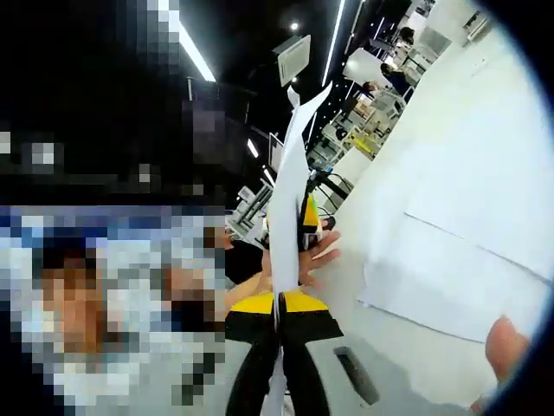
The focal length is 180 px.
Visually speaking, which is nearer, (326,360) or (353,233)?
(326,360)

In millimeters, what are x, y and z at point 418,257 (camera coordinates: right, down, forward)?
(127, 43, 124)

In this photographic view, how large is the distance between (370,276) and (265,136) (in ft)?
2.87

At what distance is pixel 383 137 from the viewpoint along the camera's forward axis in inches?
144.55

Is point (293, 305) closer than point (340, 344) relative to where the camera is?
No

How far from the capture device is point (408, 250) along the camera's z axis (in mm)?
146

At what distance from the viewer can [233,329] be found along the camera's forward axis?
0.222 feet

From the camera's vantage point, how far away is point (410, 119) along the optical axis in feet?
1.30

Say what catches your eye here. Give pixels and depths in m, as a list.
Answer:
- table (389, 346): 0.084 m

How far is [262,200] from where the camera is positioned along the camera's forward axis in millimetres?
4866

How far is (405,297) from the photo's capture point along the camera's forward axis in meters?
0.11

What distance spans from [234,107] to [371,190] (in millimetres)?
660

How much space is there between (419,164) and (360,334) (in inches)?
10.34

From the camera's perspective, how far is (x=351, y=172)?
1.92 meters

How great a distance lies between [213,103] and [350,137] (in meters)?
2.15

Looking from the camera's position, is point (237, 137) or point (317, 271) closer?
point (317, 271)

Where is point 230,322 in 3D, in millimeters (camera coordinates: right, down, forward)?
(-22, 54, 73)

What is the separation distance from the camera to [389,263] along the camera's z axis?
16.2 cm
